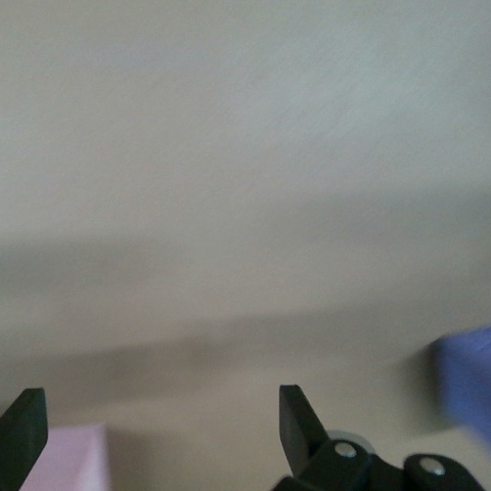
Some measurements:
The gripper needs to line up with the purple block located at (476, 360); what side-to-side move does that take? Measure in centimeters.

For the fingers to line up with the purple block located at (476, 360), the hand should shift 17.9 centimeters right.

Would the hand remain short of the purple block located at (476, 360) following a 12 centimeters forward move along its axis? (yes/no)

No.

